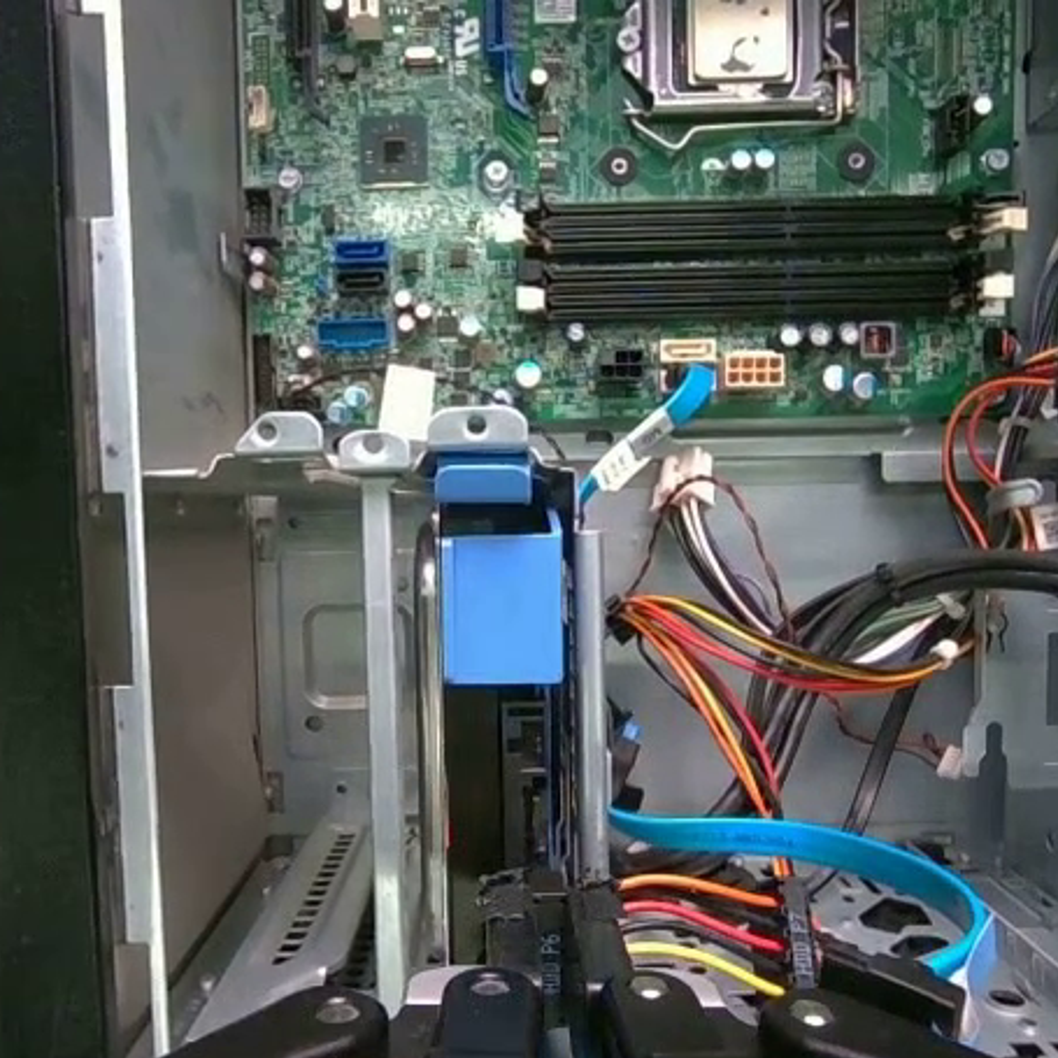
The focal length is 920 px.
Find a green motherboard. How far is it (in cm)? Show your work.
Pixel: (545, 203)
Opposite edges: (247, 213), (1014, 213)
Span in the image = 1014 - 247 = 767 px
Physical span: about 23.9 cm
Distance from the camera = focal length * physical span / span in the image = 920 * 23.9 / 767 = 28.7 cm
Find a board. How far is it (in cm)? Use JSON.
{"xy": [324, 161], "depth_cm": 29.7}
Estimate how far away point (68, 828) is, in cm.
14.9
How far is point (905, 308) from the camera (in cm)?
29.2
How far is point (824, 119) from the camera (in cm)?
29.2
